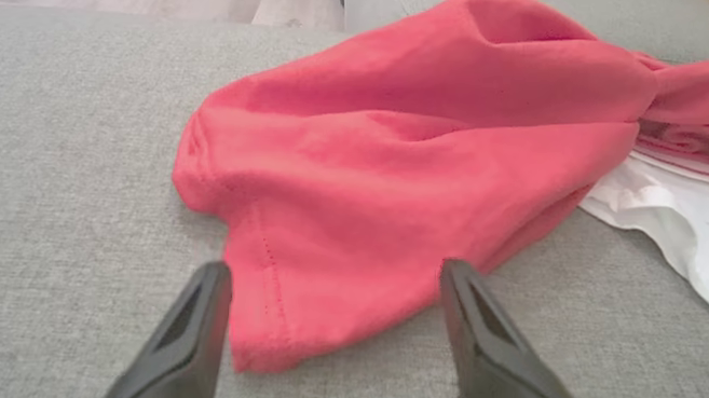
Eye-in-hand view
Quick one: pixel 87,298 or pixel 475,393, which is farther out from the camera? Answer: pixel 87,298
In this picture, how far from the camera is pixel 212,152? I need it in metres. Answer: about 0.196 meters
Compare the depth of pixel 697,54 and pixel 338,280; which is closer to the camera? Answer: pixel 338,280
